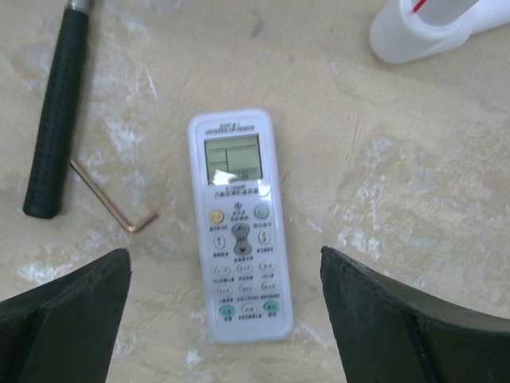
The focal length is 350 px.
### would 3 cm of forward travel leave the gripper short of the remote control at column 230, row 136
Yes.

